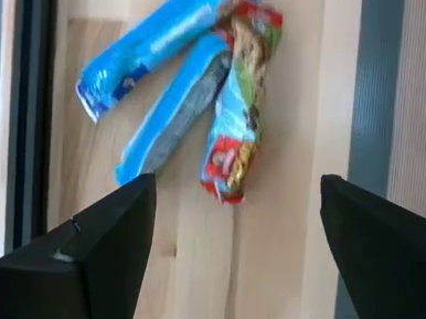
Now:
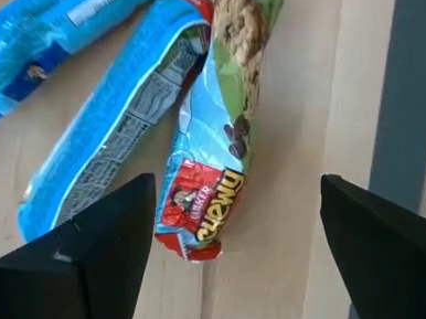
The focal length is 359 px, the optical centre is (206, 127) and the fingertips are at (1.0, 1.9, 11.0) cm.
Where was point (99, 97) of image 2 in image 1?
[166, 96]
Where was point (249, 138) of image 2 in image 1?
[259, 119]
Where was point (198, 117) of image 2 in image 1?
[226, 107]
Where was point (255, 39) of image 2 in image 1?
[261, 57]
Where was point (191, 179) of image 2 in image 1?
[223, 146]
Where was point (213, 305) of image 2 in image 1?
[240, 240]
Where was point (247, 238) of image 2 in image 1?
[263, 193]
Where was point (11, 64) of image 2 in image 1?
[116, 77]
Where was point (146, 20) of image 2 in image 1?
[194, 49]
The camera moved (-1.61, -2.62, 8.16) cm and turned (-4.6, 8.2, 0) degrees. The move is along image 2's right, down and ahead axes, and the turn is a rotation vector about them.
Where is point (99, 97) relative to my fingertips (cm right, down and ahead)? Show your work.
Same point in image 1: (166, 96)
Lens distortion: small
With the camera's turn undone = (166, 96) rotated by (4.6, -8.2, 0) degrees = (112, 65)
Parallax in y = 65 - 97 = -32 px
Pixels from centre = 65 - 127 = -62 px
Depth = (focal length * move down - pixels from centre * move ahead) / parallax = (359 * (-2.62) - (-62) * 8.16) / (-32) = (-940.58 - (-505.92)) / (-32) = -434.66 / (-32) = 13.6 cm
Right of the camera = (x - centre x) * depth / focal length = (99 - 206) * 13.6 / 359 = -4.1 cm
Down from the camera = (y - centre y) * depth / focal length = (97 - 127) * 13.6 / 359 = -1.1 cm
From the fingertips = (right, down, depth) - fingertips = (-4.1, -1.1, 13.6) - (1.0, 1.9, 11.0) = (-5.1, -3.0, 2.6) cm
Between the fingers? no
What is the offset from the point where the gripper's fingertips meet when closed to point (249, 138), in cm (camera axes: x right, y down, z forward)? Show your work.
Same point in image 1: (259, 119)
Lens distortion: small
With the camera's turn undone = (259, 119) rotated by (4.6, -8.2, 0) degrees = (207, 90)
Parallax in y = 90 - 138 = -48 px
Pixels from centre = 90 - 127 = -37 px
Depth = (focal length * move down - pixels from centre * move ahead) / parallax = (359 * (-2.62) - (-37) * 8.16) / (-48) = (-940.58 - (-301.92)) / (-48) = -638.66 / (-48) = 13.3 cm
Right of the camera = (x - centre x) * depth / focal length = (249 - 206) * 13.3 / 359 = 1.6 cm
Down from the camera = (y - centre y) * depth / focal length = (138 - 127) * 13.3 / 359 = 0.4 cm
From the fingertips = (right, down, depth) - fingertips = (1.6, 0.4, 13.3) - (1.0, 1.9, 11.0) = (0.6, -1.5, 2.3) cm
Between the fingers? no
